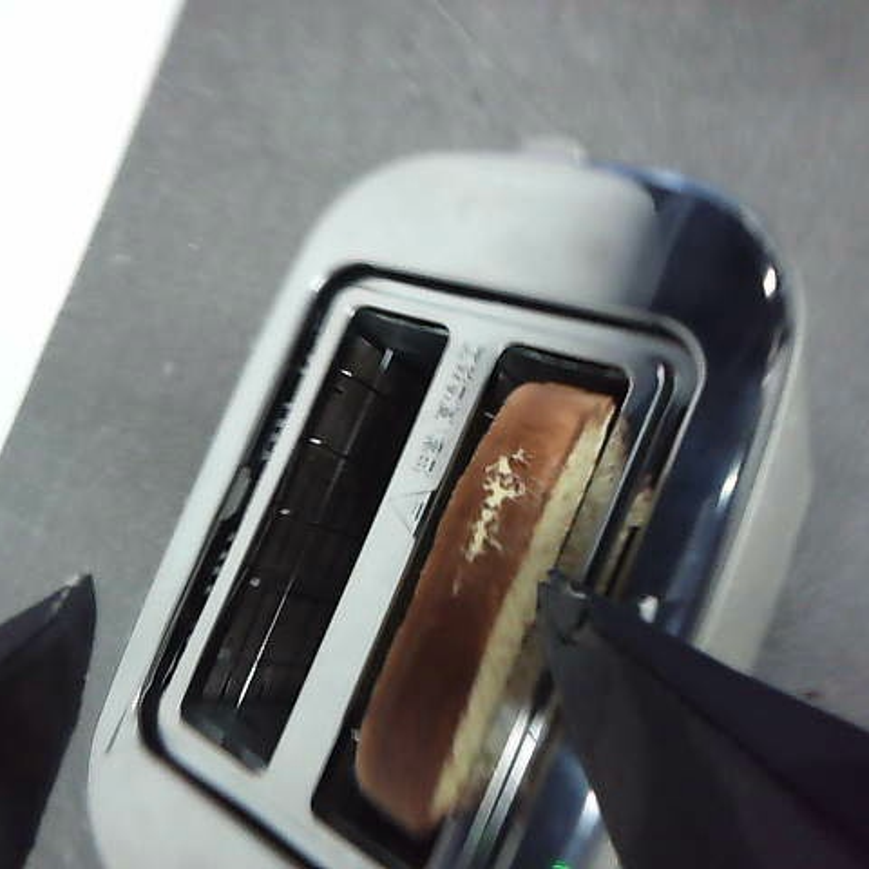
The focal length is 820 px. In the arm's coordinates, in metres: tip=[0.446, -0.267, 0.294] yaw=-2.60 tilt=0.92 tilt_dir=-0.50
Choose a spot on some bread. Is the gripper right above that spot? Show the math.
Bread: at (511, 507)
Spot straight below the gripper: (429, 634)
Gap right in the image ≈ 0.020 m
Gap up in the image ≈ 0.023 m
Image right, in the arm's axes = (cos(yaw), sin(yaw)) = (cos(-2.60), sin(-2.60)) = (-0.857, -0.516)
Image up, in the arm's axes = (-sin(yaw), cos(yaw)) = (0.516, -0.857)
Move = gap right * image right + gap up * image up = 0.020 * (-0.857, -0.516) + 0.023 * (0.516, -0.857) = (-0.005, -0.030) m
Target = tip + move = (0.446, -0.267) + (-0.005, -0.030) = (0.441, -0.297) m
Distance to move = sqrt((-0.005)^2 + (-0.030)^2) = 0.030 m
Lined up (within 0.02 m)? 0.030 >= 0.02, so no
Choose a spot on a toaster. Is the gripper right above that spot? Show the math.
Toaster: at (458, 279)
Spot straight below the gripper: (429, 634)
Gap right in the image ≈ -0.008 m (as if seen from straight overhead; perspective puts the point's pixel right of the landing spot)
Gap up in the image ≈ 0.113 m
Image right, in the arm's axes = (cos(yaw), sin(yaw)) = (cos(-2.60), sin(-2.60)) = (-0.857, -0.516)
Image up, in the arm's axes = (-sin(yaw), cos(yaw)) = (0.516, -0.857)
Move = gap right * image right + gap up * image up = -0.008 * (-0.857, -0.516) + 0.113 * (0.516, -0.857) = (0.065, -0.093) m
Target = tip + move = (0.446, -0.267) + (0.065, -0.093) = (0.511, -0.360) m
Distance to move = sqrt(0.065^2 + (-0.093)^2) = 0.113 m
Lined up (within 0.02 m)? 0.113 >= 0.02, so no
